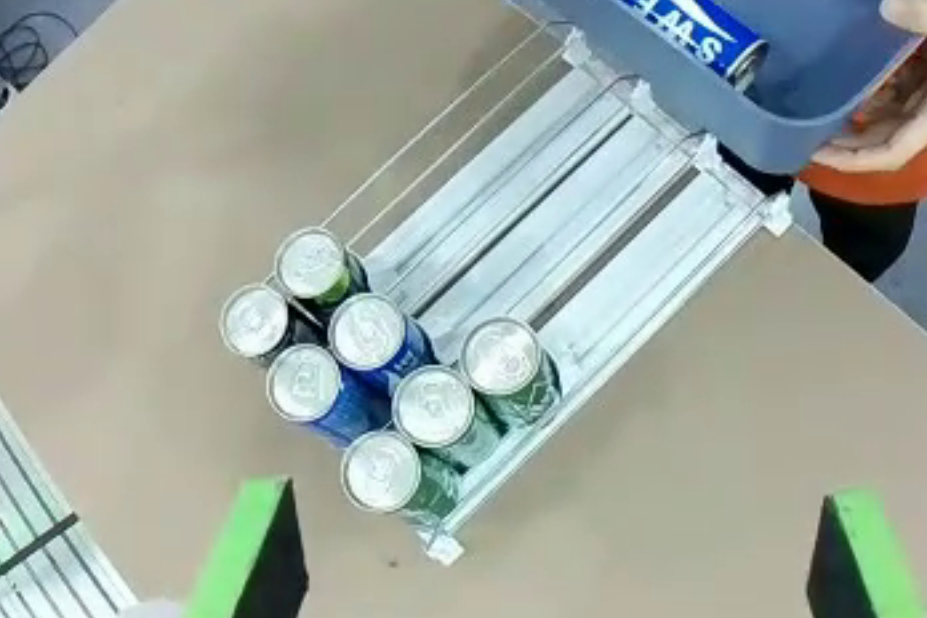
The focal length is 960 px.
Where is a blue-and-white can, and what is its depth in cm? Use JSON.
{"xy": [379, 339], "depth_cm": 60.9}
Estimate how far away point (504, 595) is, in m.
0.680
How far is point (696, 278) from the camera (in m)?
0.739
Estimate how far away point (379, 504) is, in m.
0.574
